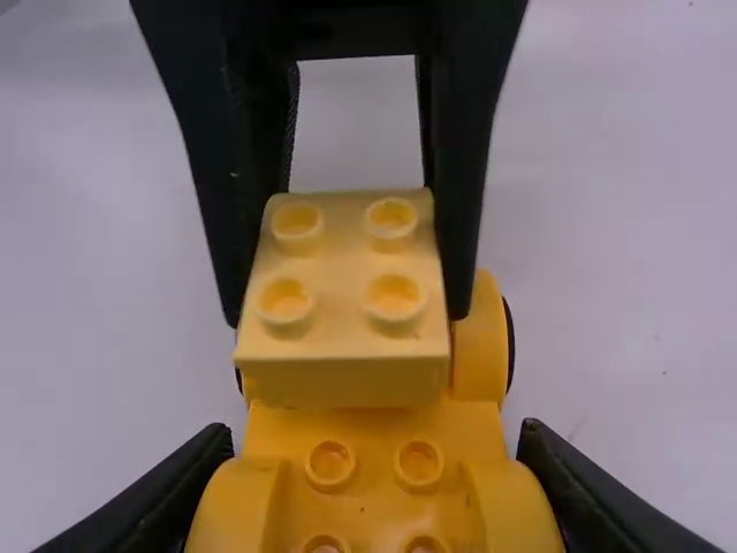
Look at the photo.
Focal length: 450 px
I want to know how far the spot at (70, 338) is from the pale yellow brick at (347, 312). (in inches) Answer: about 4.0 in
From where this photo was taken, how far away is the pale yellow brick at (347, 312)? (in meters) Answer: about 0.074 m
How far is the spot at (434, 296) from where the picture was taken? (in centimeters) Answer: about 7.6 cm
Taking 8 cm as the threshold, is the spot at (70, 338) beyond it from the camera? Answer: yes
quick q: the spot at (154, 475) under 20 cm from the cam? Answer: yes
